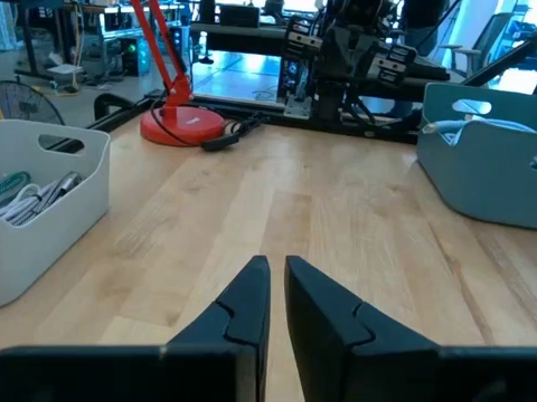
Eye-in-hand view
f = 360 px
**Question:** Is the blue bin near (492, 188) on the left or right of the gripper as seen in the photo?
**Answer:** Right.

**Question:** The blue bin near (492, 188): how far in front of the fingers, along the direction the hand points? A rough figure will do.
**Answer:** 32 centimetres.

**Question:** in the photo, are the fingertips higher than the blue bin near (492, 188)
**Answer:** No.

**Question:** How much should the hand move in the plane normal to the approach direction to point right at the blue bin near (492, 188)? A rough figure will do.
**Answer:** 29 centimetres right, then 7 centimetres down.

